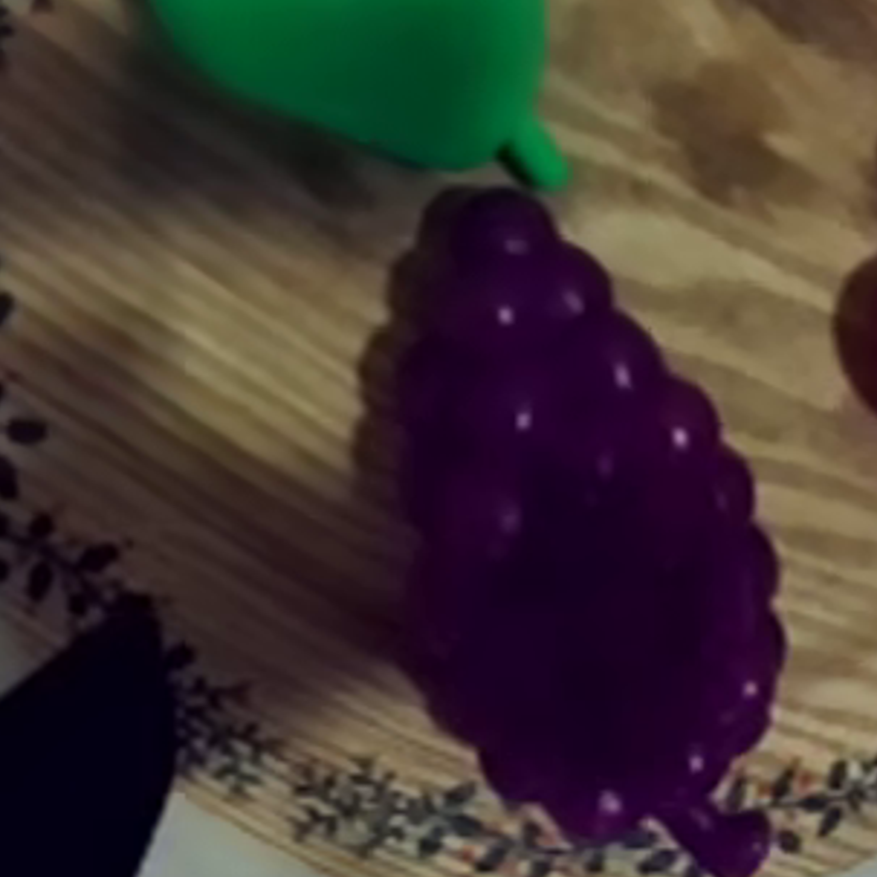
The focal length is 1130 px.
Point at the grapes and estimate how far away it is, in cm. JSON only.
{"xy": [580, 548], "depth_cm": 18.4}
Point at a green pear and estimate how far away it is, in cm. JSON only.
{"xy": [360, 1], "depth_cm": 16.1}
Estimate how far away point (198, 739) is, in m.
0.216
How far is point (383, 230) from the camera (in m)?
0.217
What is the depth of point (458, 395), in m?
0.190
